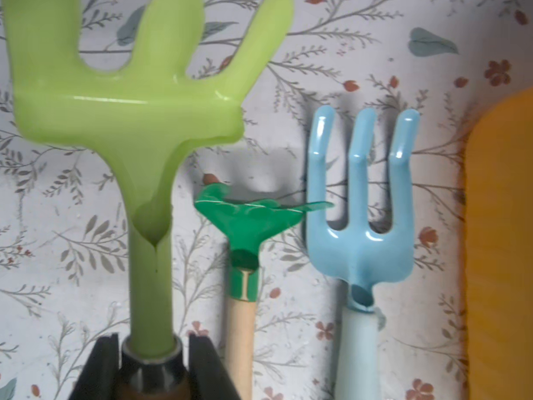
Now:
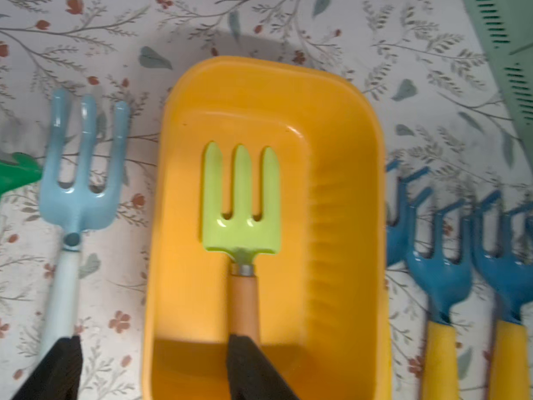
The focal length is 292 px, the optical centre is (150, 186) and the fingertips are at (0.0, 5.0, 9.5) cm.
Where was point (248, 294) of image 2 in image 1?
out of view
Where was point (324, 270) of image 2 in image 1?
out of view
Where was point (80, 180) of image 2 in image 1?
[355, 218]
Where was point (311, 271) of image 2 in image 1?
out of view
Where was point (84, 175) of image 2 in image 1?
[360, 212]
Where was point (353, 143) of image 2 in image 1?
out of view
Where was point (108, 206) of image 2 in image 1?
[400, 251]
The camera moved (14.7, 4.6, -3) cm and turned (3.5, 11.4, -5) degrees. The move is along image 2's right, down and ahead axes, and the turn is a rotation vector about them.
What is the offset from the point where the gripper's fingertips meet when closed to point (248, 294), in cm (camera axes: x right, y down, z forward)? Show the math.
Match in image 1: out of view, so can't triangulate
Depth ≈ 23.2 cm
Right of the camera ≈ 7.9 cm
Down from the camera ≈ 8.1 cm
Offset = (right, down, depth) − fingertips = (7.9, 8.1, 23.2) − (0.0, 5.0, 9.5) = (7.9, 3.1, 13.7) cm
If I closed now, would that point be between the fingertips? no
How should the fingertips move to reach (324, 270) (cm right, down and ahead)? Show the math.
Match in image 1: out of view, so can't triangulate
Depth ≈ 24.5 cm
Right of the camera ≈ 14.7 cm
Down from the camera ≈ 6.6 cm
Offset = (right, down, depth) − fingertips = (14.7, 6.6, 24.5) − (0.0, 5.0, 9.5) = (14.7, 1.6, 15.0) cm
If I closed now, would that point be between the fingertips? no
